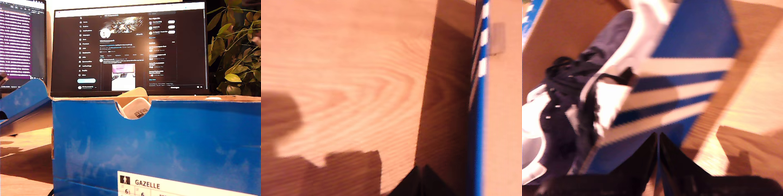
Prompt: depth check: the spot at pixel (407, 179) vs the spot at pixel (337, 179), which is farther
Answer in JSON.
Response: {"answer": "spot at pixel (337, 179)"}

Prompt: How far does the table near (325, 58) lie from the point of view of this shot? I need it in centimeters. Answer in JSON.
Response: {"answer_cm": 17}

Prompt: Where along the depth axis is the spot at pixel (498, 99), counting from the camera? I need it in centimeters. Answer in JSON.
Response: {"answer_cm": 18}

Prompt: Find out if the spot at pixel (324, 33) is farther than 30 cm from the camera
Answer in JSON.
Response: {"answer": false}

